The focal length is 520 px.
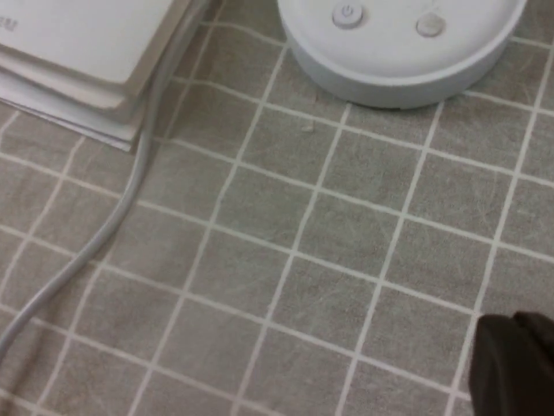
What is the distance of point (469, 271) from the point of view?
0.844 feet

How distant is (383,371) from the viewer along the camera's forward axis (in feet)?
0.82

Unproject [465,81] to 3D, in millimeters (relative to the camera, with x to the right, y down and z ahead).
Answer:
(101, -67, 274)

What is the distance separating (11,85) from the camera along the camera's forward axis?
324 mm

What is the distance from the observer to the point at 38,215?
307 mm

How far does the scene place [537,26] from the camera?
0.29 meters

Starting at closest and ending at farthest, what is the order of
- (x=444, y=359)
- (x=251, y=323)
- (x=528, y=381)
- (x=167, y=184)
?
1. (x=528, y=381)
2. (x=444, y=359)
3. (x=251, y=323)
4. (x=167, y=184)

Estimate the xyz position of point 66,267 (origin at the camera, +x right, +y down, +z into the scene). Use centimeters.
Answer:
(-11.1, 3.2, 28.9)

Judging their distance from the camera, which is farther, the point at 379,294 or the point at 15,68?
the point at 15,68

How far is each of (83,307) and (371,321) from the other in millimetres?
151

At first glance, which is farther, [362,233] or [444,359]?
[362,233]

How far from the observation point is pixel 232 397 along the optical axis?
0.851 ft

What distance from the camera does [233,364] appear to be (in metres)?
0.26

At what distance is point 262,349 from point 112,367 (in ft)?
0.26

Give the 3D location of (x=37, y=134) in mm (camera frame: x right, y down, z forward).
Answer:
(-139, -43, 322)

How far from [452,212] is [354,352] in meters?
0.09

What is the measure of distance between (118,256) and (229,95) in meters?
0.11

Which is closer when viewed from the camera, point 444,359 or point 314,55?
point 444,359

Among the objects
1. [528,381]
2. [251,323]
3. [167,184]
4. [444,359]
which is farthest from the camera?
[167,184]

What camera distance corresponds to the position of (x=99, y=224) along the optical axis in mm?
299

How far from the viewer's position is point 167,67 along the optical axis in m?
0.30

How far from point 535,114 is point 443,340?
0.13 m

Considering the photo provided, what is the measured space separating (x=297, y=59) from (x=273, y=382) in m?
0.18
